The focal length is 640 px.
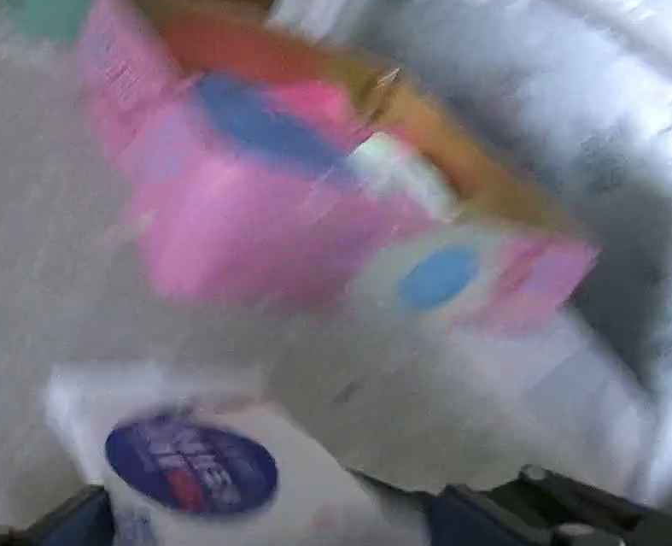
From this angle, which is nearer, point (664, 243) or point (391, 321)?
point (391, 321)

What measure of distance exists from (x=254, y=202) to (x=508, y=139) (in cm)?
43.9

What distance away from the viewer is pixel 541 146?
1.975 ft

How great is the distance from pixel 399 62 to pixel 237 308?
509 millimetres

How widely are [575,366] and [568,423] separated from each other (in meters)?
0.07

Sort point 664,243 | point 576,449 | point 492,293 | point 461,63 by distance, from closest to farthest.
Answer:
point 576,449
point 492,293
point 664,243
point 461,63

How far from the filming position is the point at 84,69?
0.38m

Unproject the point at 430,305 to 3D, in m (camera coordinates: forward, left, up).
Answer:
(0.329, -0.050, -0.016)

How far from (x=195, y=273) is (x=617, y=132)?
1.518ft

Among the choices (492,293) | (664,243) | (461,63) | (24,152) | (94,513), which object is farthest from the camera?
(461,63)

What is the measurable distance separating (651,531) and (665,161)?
0.48 m

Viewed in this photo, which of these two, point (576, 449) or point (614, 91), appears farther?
point (614, 91)

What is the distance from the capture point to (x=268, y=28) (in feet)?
1.71

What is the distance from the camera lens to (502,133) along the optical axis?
0.62 m

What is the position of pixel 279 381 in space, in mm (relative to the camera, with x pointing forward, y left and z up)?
(230, 21, -40)

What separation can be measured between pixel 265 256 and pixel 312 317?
33 mm

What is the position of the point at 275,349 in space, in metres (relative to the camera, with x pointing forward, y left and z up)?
(0.244, 0.023, -0.029)

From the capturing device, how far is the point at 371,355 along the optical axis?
0.27 metres

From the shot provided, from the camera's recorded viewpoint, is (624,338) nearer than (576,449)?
No

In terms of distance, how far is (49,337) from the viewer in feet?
0.63

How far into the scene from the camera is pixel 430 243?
311mm

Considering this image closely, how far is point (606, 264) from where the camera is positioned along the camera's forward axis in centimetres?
58.0

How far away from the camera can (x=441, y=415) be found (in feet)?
0.86
